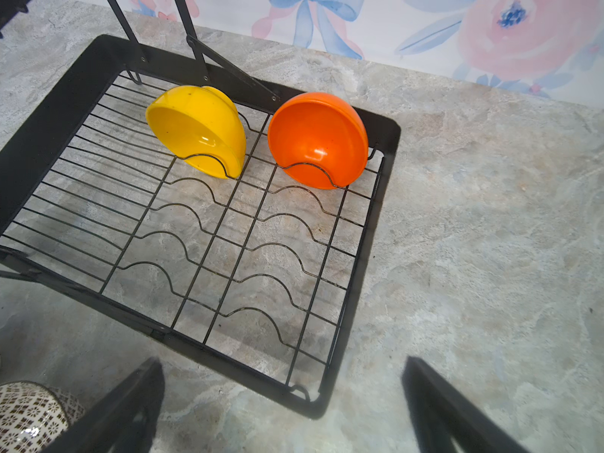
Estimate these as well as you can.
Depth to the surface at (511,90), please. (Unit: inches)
15.9 in
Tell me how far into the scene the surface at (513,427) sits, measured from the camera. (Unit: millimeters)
263 mm
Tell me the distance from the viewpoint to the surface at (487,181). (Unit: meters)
0.351 m
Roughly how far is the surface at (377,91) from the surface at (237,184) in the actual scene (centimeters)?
25.2 cm
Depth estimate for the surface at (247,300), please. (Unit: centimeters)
28.5 cm
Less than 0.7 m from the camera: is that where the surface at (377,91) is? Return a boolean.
True
